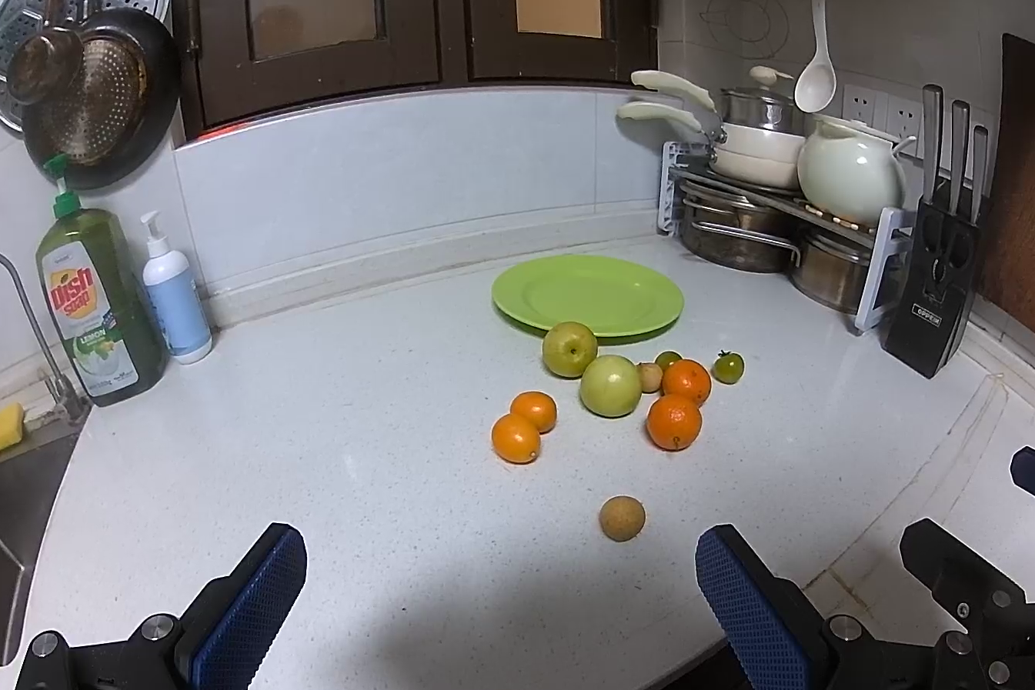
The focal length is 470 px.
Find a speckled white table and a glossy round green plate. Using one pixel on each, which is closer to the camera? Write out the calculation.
Speckled white table: at (353, 410), depth ≈ 39.9 cm
Glossy round green plate: at (588, 294), depth ≈ 56.2 cm
Depths: 39.9 < 56.2
Closer: speckled white table
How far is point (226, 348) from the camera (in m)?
0.507
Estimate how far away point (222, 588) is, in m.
0.075
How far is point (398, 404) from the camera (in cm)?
40.5
